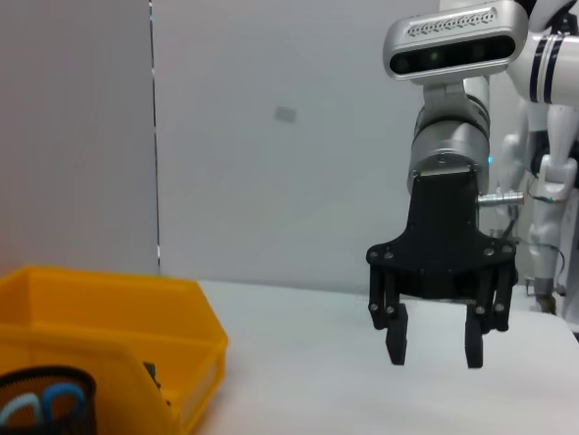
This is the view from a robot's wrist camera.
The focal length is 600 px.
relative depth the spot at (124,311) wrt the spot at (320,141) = -271 millimeters
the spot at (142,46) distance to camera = 828 millimeters
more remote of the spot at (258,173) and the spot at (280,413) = the spot at (258,173)
